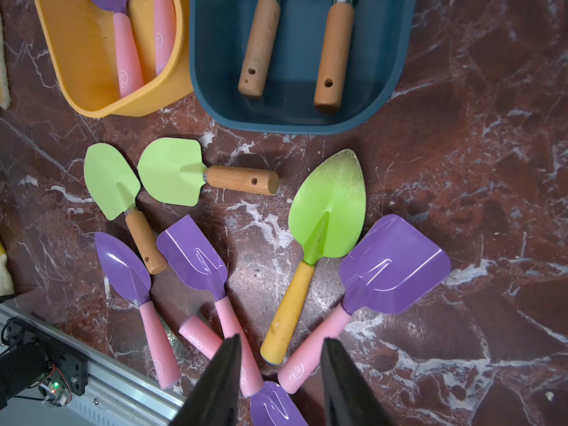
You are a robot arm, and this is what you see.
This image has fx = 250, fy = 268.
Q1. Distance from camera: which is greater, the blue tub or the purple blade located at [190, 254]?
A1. The purple blade

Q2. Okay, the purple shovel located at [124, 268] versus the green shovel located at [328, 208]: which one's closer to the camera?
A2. The green shovel

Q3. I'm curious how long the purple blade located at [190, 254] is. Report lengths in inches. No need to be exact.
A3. About 4 in

